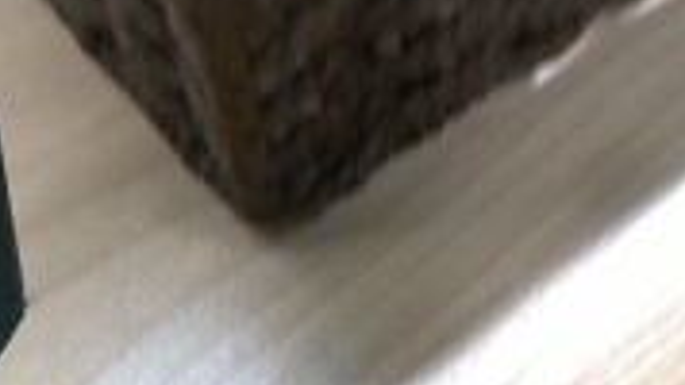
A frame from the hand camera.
The scene depth at the point at (486, 194) is 15.3 cm.
The direct distance between the point at (309, 67) and the point at (371, 179) works out to 4.1 cm.
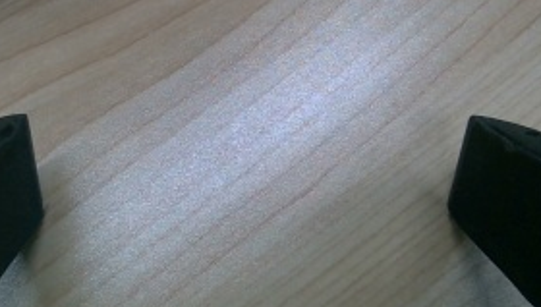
The scene depth at the point at (509, 136) is 7.8 cm.
The direct distance between the point at (321, 263) and the point at (509, 136) works out to 4.4 cm.
